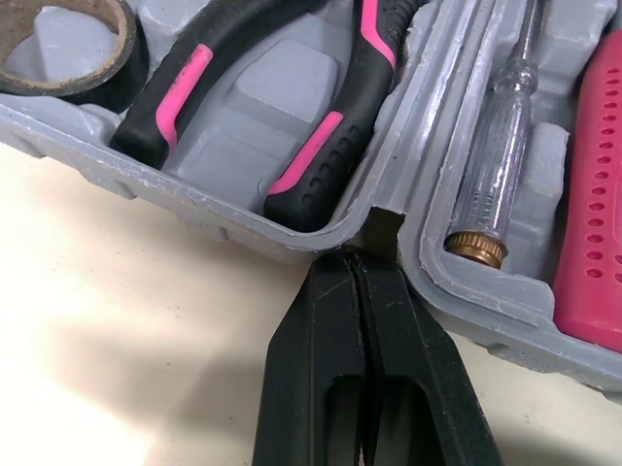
how far away is the spot at (535, 450) from the spot at (184, 30)
[A] 136 mm
[B] 84 mm
[C] 32 mm
[D] 51 mm
Answer: A
Along the viewing direction, how far away is the spot at (351, 206)?
[A] 39 mm
[B] 83 mm
Answer: B
Say which is more distant from the camera: the spot at (310, 70) or the spot at (297, 223).
[A] the spot at (310, 70)
[B] the spot at (297, 223)
Answer: A
Calculate the distance from the spot at (310, 70) to the spot at (297, 223).
[A] 24 mm
[B] 5 mm
[C] 51 mm
[D] 11 mm
Answer: C
If I'm looking through this camera, how far away is the spot at (535, 450)?
[A] 88 mm
[B] 172 mm
Answer: A
